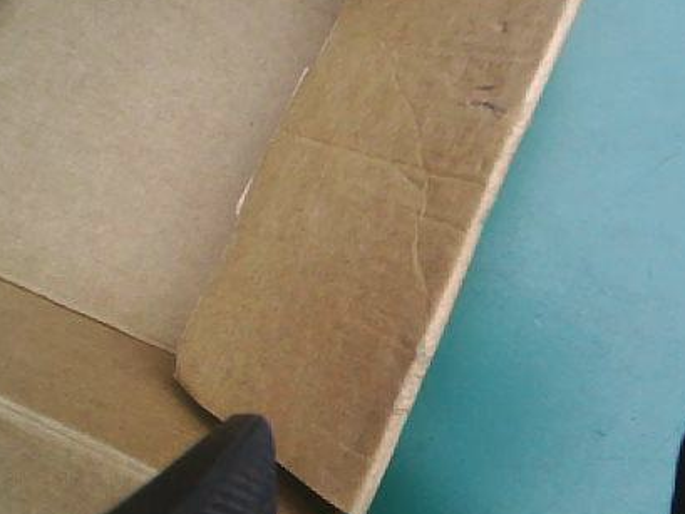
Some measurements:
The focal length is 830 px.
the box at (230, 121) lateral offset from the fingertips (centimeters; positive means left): +9.1
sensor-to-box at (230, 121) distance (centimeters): 31.4
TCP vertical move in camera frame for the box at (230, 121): up
